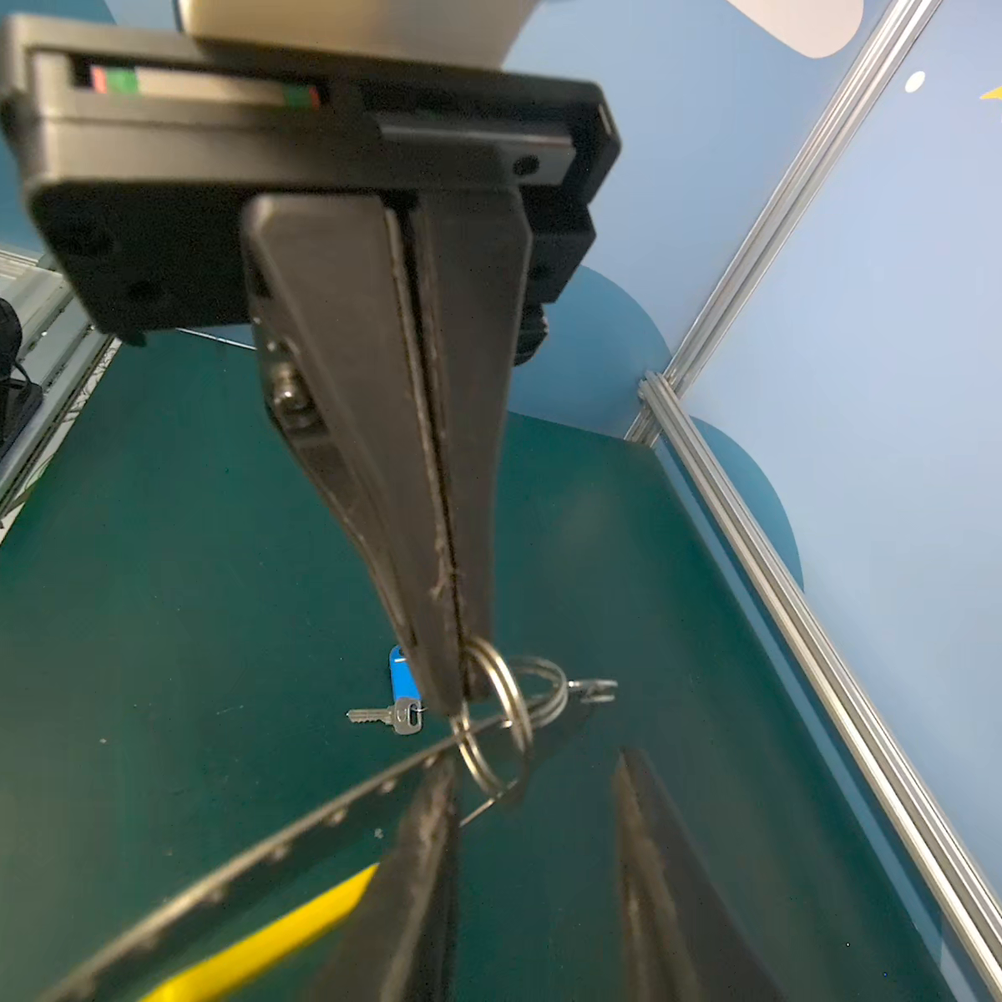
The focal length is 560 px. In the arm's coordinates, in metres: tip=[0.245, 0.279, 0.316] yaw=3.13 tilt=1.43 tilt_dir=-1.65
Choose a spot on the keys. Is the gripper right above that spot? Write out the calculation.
Keys: at (397, 706)
Where the gripper would land: below the picture
Offset right in the picture ≈ 0.039 m
Offset up in the picture ≈ 0.196 m
Picture right, in the arm's axes = (cos(yaw), sin(yaw)) = (cos(3.13), sin(3.13)) = (-1.000, 0.012)
Picture up, in the arm's axes = (-sin(yaw), cos(yaw)) = (-0.012, -1.000)
Move = offset right × picture right + offset up × picture up = 0.039 × (-1.000, 0.012) + 0.196 × (-0.012, -1.000) = (-0.041, -0.196) m
Target = tip + move = (0.245, 0.279) + (-0.041, -0.196) = (0.204, 0.083) m
Length of the move = √((-0.041)² + (-0.196)²) = 0.200 m
Lined up (within 0.02 m)? 0.200 ≥ 0.02, so no
